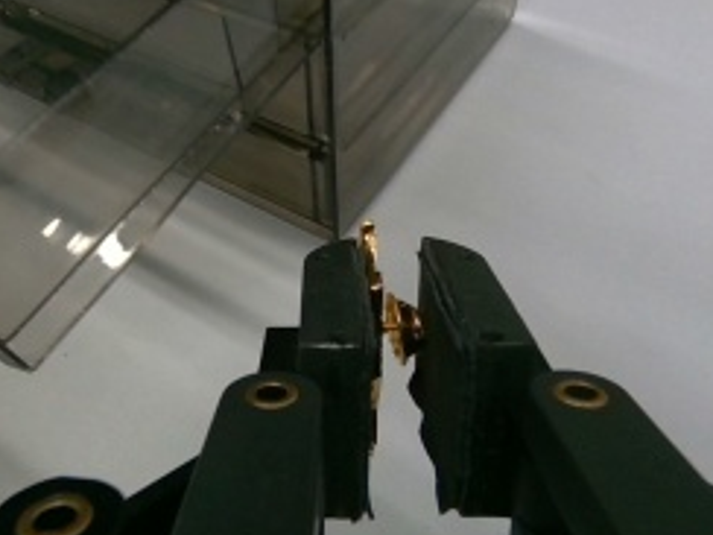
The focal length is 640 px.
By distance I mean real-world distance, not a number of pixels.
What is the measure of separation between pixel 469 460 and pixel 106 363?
119 mm

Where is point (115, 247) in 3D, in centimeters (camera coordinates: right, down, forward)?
(-4.0, -0.3, 10.3)

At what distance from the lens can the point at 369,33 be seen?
0.147 metres

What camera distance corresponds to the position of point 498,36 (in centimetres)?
24.3

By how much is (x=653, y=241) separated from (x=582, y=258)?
2.3 cm

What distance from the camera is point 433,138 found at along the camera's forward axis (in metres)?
0.216

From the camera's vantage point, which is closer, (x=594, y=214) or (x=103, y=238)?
(x=103, y=238)

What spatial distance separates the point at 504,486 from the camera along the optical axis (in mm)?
80

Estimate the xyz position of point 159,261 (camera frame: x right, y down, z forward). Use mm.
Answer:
(-59, -2, 186)

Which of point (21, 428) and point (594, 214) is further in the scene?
point (594, 214)

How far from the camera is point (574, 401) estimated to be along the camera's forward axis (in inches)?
2.71

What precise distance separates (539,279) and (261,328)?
0.079 m

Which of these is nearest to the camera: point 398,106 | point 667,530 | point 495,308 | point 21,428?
point 667,530

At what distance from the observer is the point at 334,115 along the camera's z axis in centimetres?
15.0

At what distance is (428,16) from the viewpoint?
0.173 meters

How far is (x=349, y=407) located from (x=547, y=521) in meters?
0.025

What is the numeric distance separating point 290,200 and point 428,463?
0.082 m

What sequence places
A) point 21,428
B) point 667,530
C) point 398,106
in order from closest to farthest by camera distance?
point 667,530
point 21,428
point 398,106

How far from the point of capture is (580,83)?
9.13 inches

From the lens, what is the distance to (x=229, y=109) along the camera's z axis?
0.124 m

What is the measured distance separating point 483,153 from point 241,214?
0.270 feet

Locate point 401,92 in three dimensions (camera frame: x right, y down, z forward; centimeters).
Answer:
(1.3, -5.0, 18.1)

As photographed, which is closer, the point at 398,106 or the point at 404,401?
the point at 404,401
